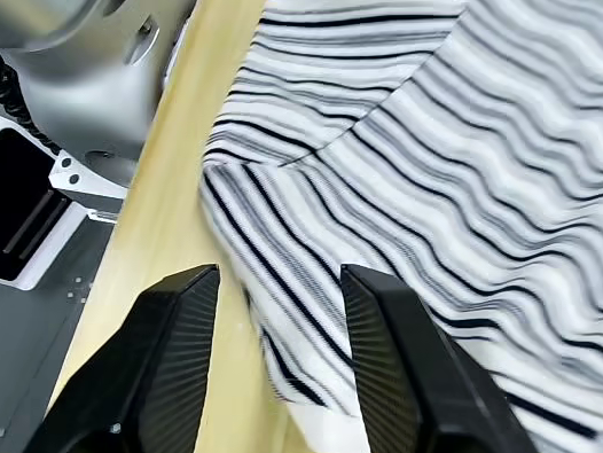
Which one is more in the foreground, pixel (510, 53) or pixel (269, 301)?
pixel (269, 301)
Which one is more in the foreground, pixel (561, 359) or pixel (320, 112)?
pixel (561, 359)
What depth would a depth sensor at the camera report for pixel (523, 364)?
approx. 12.5 cm
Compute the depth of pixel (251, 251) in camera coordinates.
approx. 15.1 cm
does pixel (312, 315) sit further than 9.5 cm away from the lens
yes
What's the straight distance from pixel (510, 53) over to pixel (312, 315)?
approx. 15.4 cm
